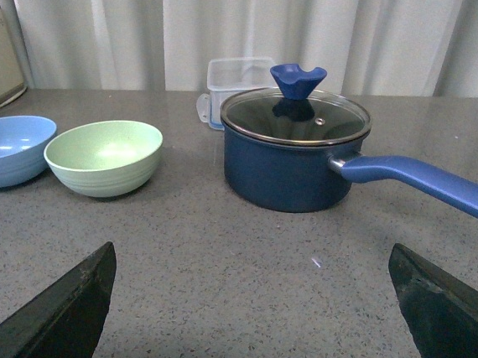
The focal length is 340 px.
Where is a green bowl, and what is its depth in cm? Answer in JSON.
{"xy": [103, 159], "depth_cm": 44.0}
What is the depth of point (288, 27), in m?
0.68
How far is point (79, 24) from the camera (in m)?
0.71
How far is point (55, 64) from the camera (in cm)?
73.9
